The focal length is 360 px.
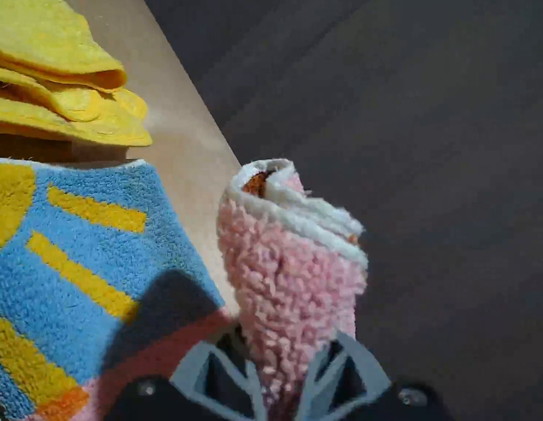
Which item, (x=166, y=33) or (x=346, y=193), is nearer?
(x=346, y=193)

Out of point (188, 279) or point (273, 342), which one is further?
point (188, 279)

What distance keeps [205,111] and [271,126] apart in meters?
0.595

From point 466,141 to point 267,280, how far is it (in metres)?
0.845

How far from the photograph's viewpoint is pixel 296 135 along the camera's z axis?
3.238 ft

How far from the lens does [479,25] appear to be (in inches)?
30.44

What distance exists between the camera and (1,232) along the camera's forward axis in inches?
5.62

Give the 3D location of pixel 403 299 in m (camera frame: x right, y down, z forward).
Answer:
(0.324, 0.219, 0.855)

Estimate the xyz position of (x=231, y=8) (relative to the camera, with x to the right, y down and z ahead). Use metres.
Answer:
(-0.126, -0.618, 1.061)

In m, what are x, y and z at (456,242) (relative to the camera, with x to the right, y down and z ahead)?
(0.428, 0.073, 0.798)

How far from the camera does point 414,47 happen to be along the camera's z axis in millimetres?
845

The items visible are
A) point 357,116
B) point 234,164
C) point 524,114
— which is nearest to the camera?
point 234,164

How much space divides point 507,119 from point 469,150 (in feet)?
0.357

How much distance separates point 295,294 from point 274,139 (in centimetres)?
94.8

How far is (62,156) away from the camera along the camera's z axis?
0.202 metres

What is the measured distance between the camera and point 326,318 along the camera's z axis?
97mm

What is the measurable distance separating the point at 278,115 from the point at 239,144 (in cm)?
14.8

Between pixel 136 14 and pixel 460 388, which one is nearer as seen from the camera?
pixel 136 14

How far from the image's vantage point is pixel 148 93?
359mm

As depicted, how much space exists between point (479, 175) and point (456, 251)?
18.2 centimetres

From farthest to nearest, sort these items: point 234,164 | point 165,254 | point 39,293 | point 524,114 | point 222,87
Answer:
point 222,87, point 524,114, point 234,164, point 165,254, point 39,293

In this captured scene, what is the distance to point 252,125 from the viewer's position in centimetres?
104.6

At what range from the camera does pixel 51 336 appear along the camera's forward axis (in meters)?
0.138
